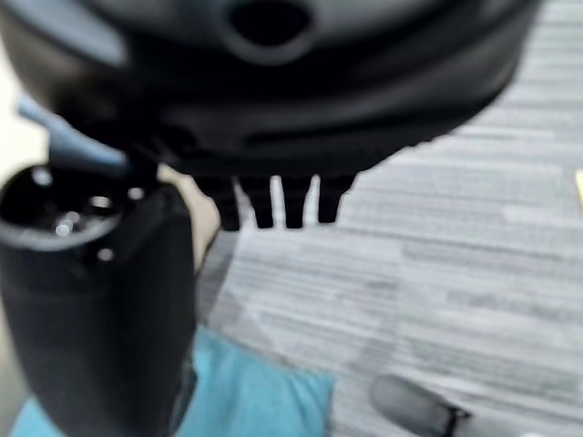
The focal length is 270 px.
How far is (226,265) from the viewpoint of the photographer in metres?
0.63

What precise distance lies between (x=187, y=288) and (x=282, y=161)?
7.1 centimetres

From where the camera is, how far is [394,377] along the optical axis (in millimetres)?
464

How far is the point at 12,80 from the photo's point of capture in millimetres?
411

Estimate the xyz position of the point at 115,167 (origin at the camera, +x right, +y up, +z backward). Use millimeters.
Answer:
(-45, 15, -71)

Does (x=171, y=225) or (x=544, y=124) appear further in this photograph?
(x=544, y=124)

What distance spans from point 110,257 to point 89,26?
0.05 m

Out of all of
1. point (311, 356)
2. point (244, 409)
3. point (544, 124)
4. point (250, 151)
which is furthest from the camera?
point (544, 124)

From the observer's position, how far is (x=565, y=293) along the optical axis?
1.574 ft

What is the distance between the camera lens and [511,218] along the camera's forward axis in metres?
0.56

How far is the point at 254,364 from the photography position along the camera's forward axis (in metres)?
0.48

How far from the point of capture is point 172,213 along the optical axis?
0.09 metres

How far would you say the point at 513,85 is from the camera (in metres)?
0.71

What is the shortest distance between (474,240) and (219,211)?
0.58 meters

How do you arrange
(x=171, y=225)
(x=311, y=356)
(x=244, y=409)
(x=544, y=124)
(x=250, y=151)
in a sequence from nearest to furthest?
(x=250, y=151) < (x=171, y=225) < (x=244, y=409) < (x=311, y=356) < (x=544, y=124)

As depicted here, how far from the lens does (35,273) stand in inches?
2.53

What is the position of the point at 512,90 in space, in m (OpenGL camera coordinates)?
(0.567, 0.352, -0.699)

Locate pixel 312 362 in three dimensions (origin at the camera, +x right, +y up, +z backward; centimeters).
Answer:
(4.0, -24.5, -50.0)

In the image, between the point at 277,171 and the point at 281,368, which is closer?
the point at 277,171

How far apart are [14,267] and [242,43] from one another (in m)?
0.07

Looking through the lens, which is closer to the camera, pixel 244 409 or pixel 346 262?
pixel 244 409

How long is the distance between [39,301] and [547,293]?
2.207ft
